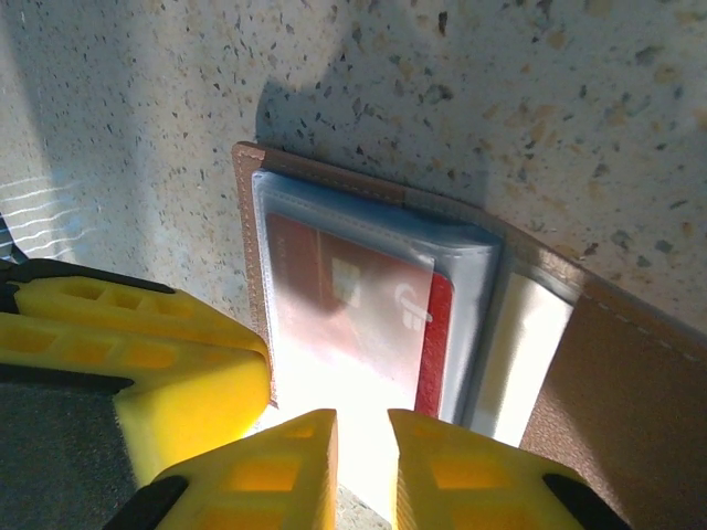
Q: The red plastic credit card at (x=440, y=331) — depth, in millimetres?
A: Maybe 90 mm.
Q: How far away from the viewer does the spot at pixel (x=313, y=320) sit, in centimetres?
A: Approximately 11.9 cm.
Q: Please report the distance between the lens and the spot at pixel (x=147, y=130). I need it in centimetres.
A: 16.8 cm from the camera.
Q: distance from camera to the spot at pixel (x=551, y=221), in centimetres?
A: Roughly 7.8 cm.
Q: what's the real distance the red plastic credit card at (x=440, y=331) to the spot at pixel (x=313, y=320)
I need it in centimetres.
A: Best guess: 4.1 cm.
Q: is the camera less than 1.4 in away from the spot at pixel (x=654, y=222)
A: No
